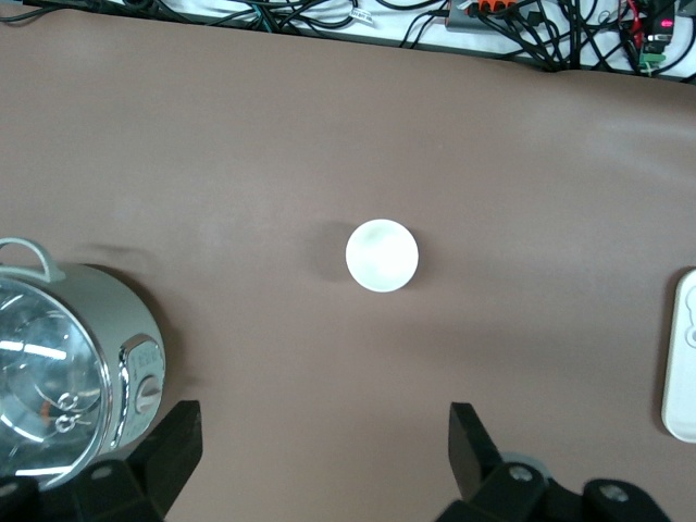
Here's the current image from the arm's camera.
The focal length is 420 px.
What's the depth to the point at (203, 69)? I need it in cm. I'd estimate 52.5cm.
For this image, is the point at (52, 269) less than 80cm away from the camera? yes
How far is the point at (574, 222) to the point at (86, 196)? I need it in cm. That's roughly 62.1cm.
